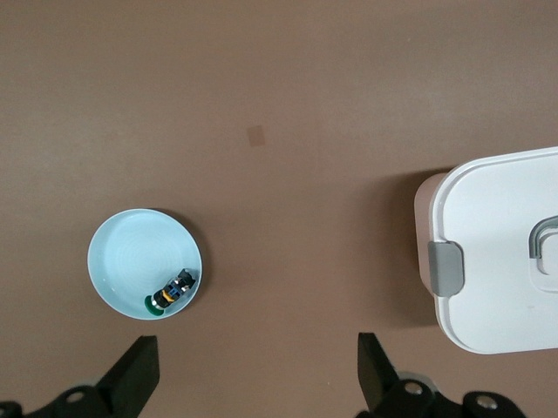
Depth estimate for the blue plate located at x=114, y=252, please. Answer in centimeters. Tell me briefly. Its depth is about 55.5 cm.
is the camera less than 20 cm away from the container located at x=498, y=261
(yes/no) no
How far is the surface at x=505, y=176 from where the picture was taken? Answer in centimeters. Tell me briefly. Around 36.5 cm.
In this photo, does the green-capped switch located at x=170, y=292 lie less than 23 cm from the point the shot was taken from? (yes/no) no
Which one is closer to the lens, the surface at x=144, y=389 or the surface at x=300, y=264, in this image? Tell me briefly. The surface at x=144, y=389 is the nearer one.
What is the distance between the camera and the surface at x=355, y=60? Answer in centimeters. Tell me briefly. It's about 49.7 cm away.
What distance separates the container located at x=498, y=261 from the blue plate located at x=114, y=252? Answer in centimeters. Tell me briefly. Just about 55.0 cm.
